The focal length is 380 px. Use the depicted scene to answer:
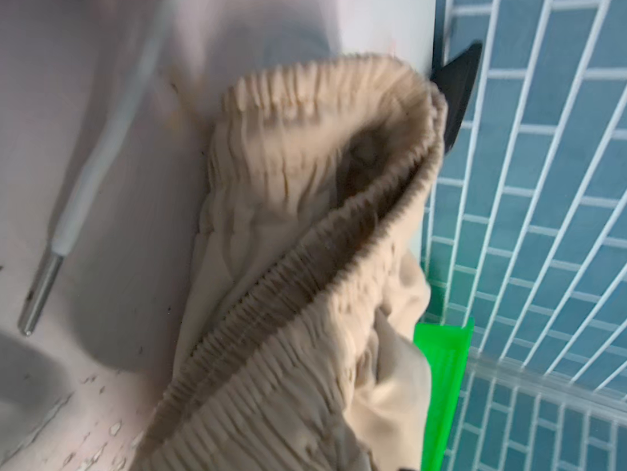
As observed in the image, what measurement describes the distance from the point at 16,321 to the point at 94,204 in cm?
3.2

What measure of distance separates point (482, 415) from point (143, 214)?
943 millimetres

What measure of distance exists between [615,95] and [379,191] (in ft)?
1.333

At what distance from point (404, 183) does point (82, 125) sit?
0.099 meters

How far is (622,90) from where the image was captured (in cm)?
42.3

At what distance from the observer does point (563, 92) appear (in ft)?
1.446

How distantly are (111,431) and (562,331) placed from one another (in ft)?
2.673

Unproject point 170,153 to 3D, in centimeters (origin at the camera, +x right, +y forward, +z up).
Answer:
(-4.5, 11.6, 2.4)

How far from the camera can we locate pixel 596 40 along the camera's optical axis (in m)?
0.397

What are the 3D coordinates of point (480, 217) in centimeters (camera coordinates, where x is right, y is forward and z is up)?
(23.6, 61.6, 2.1)

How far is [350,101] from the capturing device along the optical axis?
13.1cm

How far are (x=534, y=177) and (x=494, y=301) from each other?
300mm

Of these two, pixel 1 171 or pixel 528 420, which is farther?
pixel 528 420

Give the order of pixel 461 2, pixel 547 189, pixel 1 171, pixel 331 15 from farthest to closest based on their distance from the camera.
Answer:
pixel 547 189 > pixel 461 2 > pixel 331 15 > pixel 1 171

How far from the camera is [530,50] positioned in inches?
16.55

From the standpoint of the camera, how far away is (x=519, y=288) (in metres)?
0.707

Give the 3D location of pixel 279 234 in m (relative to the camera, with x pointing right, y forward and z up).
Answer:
(-0.012, 0.125, 0.000)

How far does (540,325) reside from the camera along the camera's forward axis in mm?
765

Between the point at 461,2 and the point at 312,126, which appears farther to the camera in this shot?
the point at 461,2

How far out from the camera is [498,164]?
534 mm

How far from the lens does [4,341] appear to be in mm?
77

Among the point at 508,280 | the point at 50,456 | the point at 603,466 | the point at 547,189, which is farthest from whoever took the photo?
the point at 603,466

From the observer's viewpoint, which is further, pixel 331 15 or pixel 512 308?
pixel 512 308
